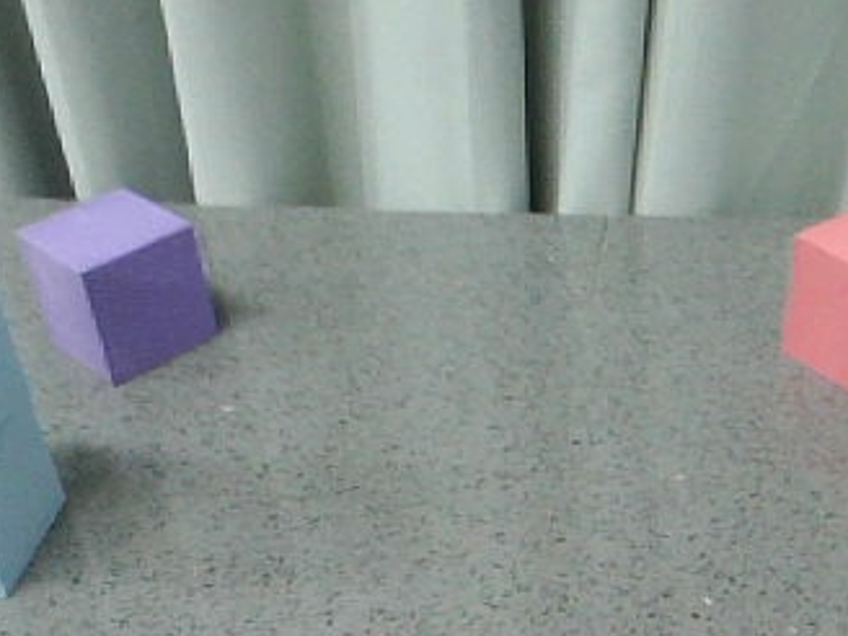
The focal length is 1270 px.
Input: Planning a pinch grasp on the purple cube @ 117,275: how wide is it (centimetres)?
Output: 8 centimetres
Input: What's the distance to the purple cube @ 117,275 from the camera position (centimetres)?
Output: 57 centimetres
